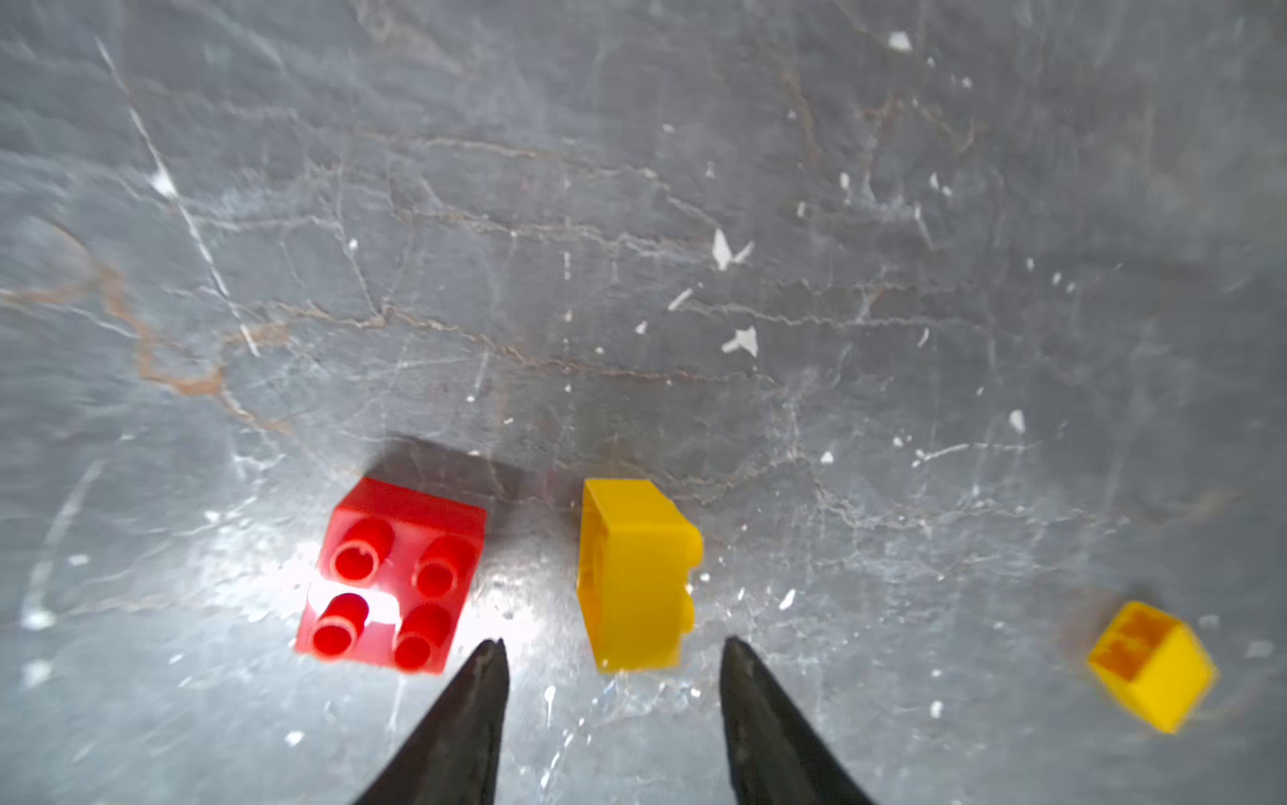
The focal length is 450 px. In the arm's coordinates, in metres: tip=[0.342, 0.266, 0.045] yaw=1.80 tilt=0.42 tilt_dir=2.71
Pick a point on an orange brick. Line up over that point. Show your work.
Orange brick: at (637, 577)
Going straight down, the gripper lands at: (622, 659)
Gap right in the picture: about 0.004 m
Gap up in the picture: about 0.017 m
Picture right, in the arm's axes = (cos(yaw), sin(yaw)) = (cos(1.80), sin(1.80)) = (-0.227, 0.974)
Picture up, in the arm's axes = (-sin(yaw), cos(yaw)) = (-0.974, -0.227)
Move = gap right * picture right + gap up * picture up = 0.004 * (-0.227, 0.974) + 0.017 * (-0.974, -0.227) = (-0.017, 0.000) m
Goal = tip + move = (0.342, 0.266) + (-0.017, 0.000) = (0.325, 0.266) m
Distance to move = sqrt((-0.017)^2 + 0.000^2) = 0.017 m
Lined up before moving (within 0.02 m)? 0.017 < 0.02, so yes
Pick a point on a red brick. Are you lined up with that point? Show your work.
Red brick: at (394, 574)
Going straight down, the gripper lands at: (622, 659)
Gap right in the picture: about -0.046 m
Gap up in the picture: about 0.016 m
Picture right, in the arm's axes = (cos(yaw), sin(yaw)) = (cos(1.80), sin(1.80)) = (-0.227, 0.974)
Picture up, in the arm's axes = (-sin(yaw), cos(yaw)) = (-0.974, -0.227)
Move = gap right * picture right + gap up * picture up = -0.046 * (-0.227, 0.974) + 0.016 * (-0.974, -0.227) = (-0.005, -0.048) m
Goal = tip + move = (0.342, 0.266) + (-0.005, -0.048) = (0.337, 0.218) m
Distance to move = sqrt((-0.005)^2 + (-0.048)^2) = 0.048 m
Lined up (within 0.02 m)? 0.048 >= 0.02, so no
